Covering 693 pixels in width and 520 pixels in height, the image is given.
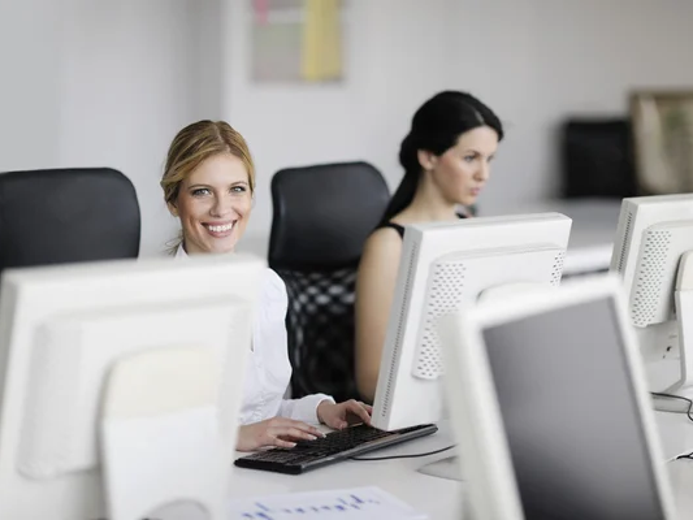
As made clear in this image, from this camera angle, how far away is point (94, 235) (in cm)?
281

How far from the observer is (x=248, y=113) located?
584 centimetres

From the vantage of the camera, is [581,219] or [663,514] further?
[581,219]

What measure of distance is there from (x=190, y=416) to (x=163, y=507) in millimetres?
208

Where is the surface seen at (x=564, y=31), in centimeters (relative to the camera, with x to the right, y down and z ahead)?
(133, -138, 772)

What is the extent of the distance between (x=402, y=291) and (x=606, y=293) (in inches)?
20.6

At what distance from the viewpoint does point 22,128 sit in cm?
455

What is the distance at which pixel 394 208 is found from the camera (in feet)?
10.7

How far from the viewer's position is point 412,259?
1.94 m

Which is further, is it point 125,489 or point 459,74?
point 459,74

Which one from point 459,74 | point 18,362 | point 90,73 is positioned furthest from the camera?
point 459,74

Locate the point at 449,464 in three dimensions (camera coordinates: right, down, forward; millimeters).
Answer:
(173, 345, 2143)

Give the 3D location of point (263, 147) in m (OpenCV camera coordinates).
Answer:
(-0.39, -0.52, 5.92)

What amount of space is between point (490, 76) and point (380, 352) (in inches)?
182

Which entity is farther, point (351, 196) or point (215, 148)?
point (351, 196)

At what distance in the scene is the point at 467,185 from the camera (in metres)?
3.26

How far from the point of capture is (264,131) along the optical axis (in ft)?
19.4

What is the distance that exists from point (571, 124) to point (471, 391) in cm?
661

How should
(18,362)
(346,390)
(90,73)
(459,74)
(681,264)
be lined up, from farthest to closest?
(459,74) > (90,73) > (346,390) > (681,264) > (18,362)

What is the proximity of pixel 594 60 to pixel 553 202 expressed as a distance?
0.99 meters

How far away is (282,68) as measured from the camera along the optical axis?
5980 millimetres

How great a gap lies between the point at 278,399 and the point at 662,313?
0.80 meters

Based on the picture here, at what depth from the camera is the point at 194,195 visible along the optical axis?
8.57 feet
